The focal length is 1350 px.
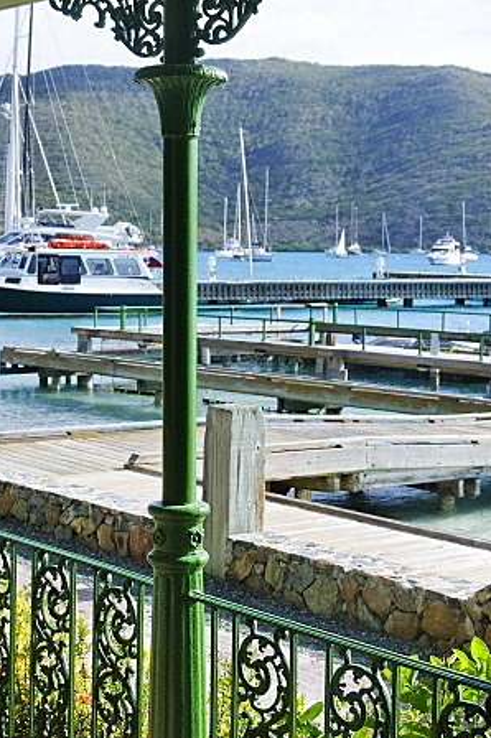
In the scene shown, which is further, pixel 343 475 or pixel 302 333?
pixel 302 333

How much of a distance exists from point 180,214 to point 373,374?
2442cm

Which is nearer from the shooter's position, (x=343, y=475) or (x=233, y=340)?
(x=343, y=475)

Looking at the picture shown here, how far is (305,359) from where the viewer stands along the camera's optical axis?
29.8m

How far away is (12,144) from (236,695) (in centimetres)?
4843

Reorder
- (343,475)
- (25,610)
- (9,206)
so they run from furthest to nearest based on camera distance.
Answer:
(9,206)
(343,475)
(25,610)

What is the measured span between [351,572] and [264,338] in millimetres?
20252

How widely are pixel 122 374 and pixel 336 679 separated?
22973 mm

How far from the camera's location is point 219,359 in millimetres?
33101

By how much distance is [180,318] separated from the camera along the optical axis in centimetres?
446

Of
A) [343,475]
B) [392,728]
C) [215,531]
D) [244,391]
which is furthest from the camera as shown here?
[244,391]

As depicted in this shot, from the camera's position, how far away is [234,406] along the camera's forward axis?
10.4 m

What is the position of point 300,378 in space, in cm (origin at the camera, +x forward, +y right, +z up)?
(2472, 101, -15)

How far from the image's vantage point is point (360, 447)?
15.4 meters

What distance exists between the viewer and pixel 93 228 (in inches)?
2762

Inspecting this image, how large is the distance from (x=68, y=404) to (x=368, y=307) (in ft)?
54.0

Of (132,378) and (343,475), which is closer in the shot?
(343,475)

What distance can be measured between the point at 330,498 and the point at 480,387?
14697 millimetres

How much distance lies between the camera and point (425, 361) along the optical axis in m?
25.5

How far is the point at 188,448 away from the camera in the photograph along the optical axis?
4.48 metres

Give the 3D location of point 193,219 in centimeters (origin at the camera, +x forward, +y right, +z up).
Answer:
(440, -17, 49)

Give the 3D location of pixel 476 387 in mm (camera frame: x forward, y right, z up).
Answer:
(30867, 5273, -414)

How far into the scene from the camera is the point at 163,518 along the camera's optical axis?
14.7 feet
